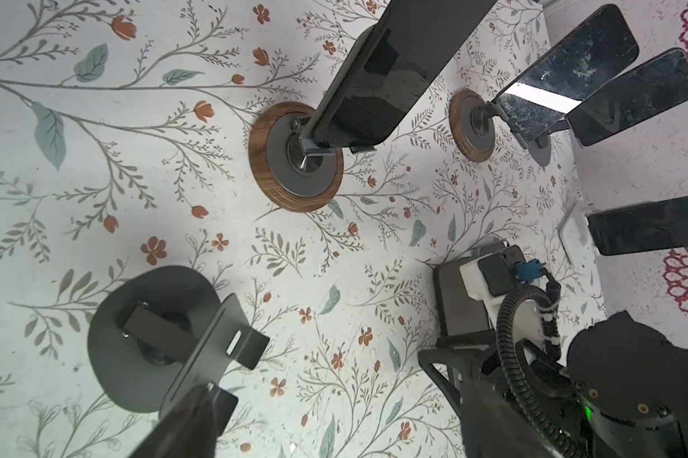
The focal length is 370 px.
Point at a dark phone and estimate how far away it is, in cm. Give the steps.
Position in the image: (674, 223)
Opposite edges: (650, 202), (657, 249)
Size in the image = √((657 − 650)² + (249 − 202)²) = 48 px
Physical size ≈ 6.8 cm
Depth = focal length × physical size ÷ size in the image = 370 × 6.8 ÷ 48 = 52.4 cm
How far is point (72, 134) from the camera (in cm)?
24.1
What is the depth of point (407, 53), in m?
0.227
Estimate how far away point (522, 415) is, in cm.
26.5
